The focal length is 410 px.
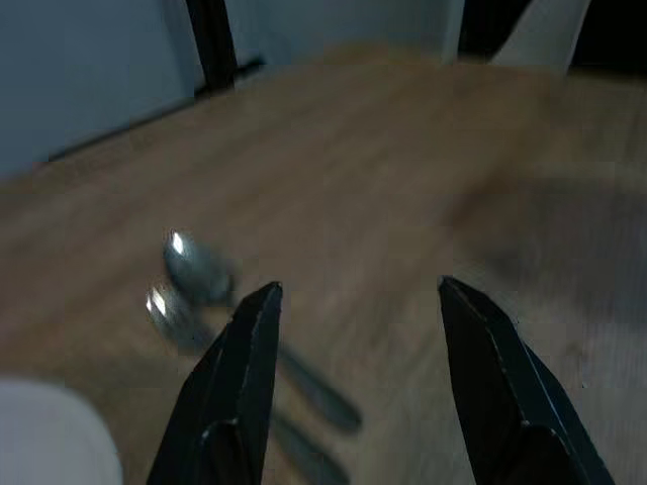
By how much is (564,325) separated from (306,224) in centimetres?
20.8

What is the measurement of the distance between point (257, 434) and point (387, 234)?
0.911 feet

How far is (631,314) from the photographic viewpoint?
0.27m

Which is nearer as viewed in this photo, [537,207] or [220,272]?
[220,272]

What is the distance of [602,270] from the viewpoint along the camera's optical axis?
30.3cm

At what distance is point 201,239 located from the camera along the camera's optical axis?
0.35 m

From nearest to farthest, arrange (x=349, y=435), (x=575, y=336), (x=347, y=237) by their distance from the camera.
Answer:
(x=349, y=435) → (x=575, y=336) → (x=347, y=237)

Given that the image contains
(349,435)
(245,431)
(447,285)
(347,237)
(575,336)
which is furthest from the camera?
(347,237)

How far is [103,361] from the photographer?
0.841ft

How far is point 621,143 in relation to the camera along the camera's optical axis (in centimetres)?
45.1

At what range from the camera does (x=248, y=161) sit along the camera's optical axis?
17.85 inches

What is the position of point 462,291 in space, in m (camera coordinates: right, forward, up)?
(0.032, 0.099, -0.012)

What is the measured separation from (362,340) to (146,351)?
13.9cm

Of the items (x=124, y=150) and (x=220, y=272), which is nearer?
(x=220, y=272)

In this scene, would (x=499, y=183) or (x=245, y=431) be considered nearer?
(x=245, y=431)

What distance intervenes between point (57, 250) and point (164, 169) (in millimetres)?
142

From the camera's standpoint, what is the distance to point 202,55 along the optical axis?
0.92 metres

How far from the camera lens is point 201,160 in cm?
45.9

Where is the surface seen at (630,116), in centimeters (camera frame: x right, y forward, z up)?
(37.3, 50.5, 15.3)

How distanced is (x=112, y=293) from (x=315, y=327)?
6.12 inches

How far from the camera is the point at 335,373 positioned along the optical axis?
0.24 meters

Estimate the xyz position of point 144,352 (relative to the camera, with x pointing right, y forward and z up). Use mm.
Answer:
(-118, 261, -71)

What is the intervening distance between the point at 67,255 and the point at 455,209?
0.34 m
